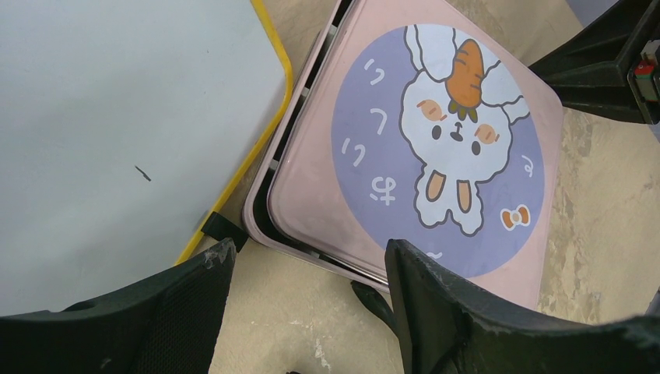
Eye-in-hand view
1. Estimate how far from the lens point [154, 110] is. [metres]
Depth: 0.141 metres.
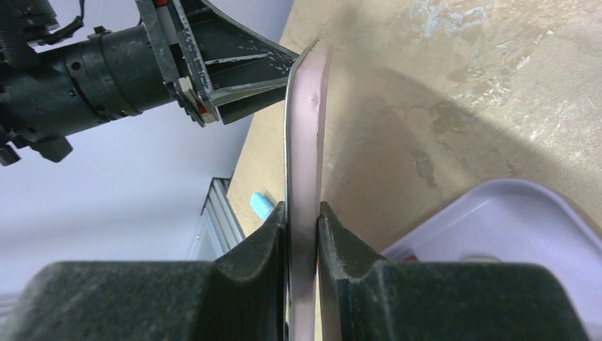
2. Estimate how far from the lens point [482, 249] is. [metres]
Depth: 0.201 metres.
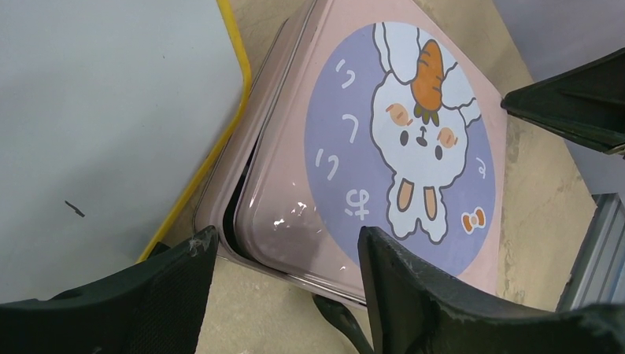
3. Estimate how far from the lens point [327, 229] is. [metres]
Depth: 0.168 metres.
